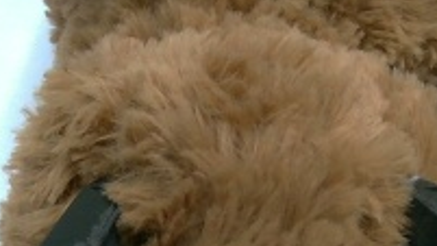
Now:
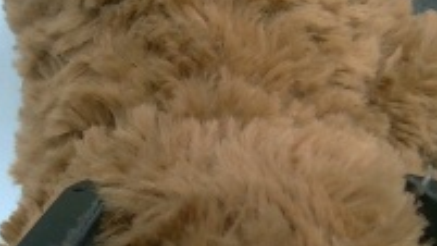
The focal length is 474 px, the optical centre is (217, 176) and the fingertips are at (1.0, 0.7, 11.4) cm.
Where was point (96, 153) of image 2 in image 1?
[195, 61]
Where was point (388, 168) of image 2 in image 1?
out of view
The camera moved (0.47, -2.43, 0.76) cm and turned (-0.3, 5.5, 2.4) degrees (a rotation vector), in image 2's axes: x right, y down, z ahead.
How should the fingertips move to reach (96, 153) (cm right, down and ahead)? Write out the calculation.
In image 1: (195, 61)
Lens distortion: small
Without the rotation = (195, 61) rotated by (0.3, -5.5, -2.4) degrees = (144, 59)
Shift in y = 59 - 153 = -94 px
Pixels from centre = 59 - 176 = -117 px
Depth = (focal length * move down - pixels from centre * move ahead) / shift = (474 * (-2.43) - (-117) * 0.76) / (-94) = (-1151.82 - (-88.92)) / (-94) = -1062.9 / (-94) = 11.3 cm
Right of the camera = (x - centre x) * depth / focal length = (96 - 217) * 11.3 / 474 = -2.9 cm
Down from the camera = (y - centre y) * depth / focal length = (153 - 176) * 11.3 / 474 = -0.5 cm
From the fingertips = (right, down, depth) - fingertips = (-2.9, -0.5, 11.3) - (1.0, 0.7, 11.4) = (-3.9, -1.2, -0.1) cm
If I closed now, would that point be between the fingertips? maybe
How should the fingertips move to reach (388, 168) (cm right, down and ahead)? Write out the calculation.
In image 1: out of view, so can't triangulate
Depth by eye: about 9.5 cm
Right of the camera = (x - centre x) * depth / focal length = (388 - 217) * 9.5 / 474 = 3.4 cm
Down from the camera = (y - centre y) * depth / focal length = (168 - 176) * 9.5 / 474 = -0.2 cm
From the fingertips = (right, down, depth) - fingertips = (3.4, -0.2, 9.5) - (1.0, 0.7, 11.4) = (2.4, -0.9, -1.9) cm
If I closed now, would that point be between the fingertips? maybe
